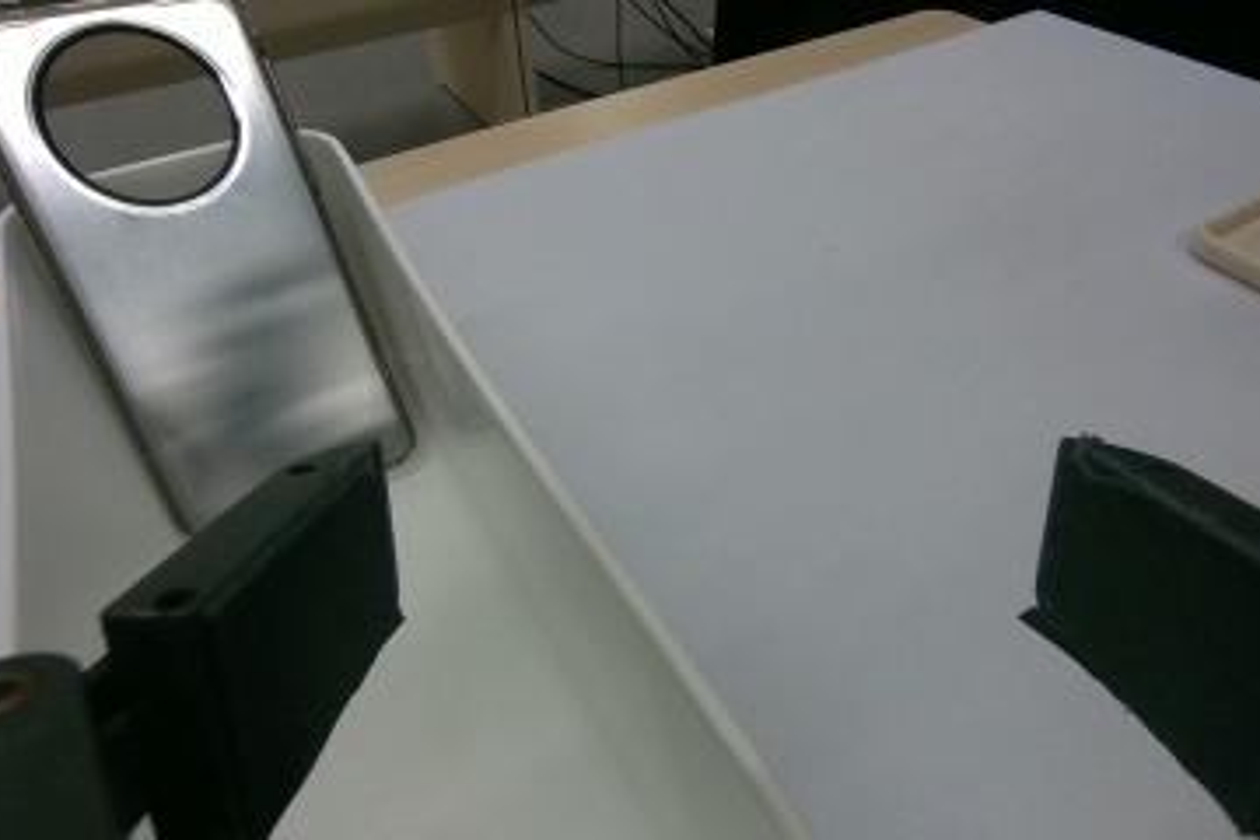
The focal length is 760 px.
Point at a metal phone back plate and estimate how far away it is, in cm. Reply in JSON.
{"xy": [208, 288], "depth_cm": 23.9}
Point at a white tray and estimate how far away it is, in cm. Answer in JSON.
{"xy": [537, 726], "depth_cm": 20.7}
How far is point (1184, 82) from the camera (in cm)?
49.7
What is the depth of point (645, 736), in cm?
16.6
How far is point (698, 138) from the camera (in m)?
0.45
